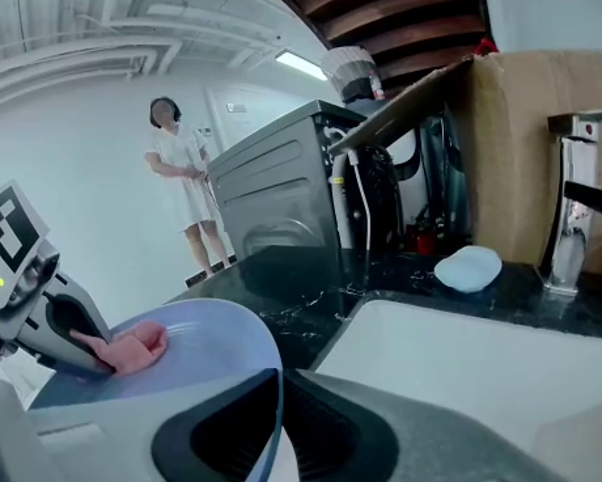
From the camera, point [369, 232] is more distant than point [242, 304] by 273 millimeters.
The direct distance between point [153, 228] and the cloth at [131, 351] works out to 1839 millimeters.
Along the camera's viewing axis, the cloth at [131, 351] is 136 millimeters out.
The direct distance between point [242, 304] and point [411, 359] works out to 199 millimeters.
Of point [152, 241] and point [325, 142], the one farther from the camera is point [152, 241].
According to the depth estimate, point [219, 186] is 725 millimeters from the camera.
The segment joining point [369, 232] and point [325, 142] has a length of 249 millimeters.
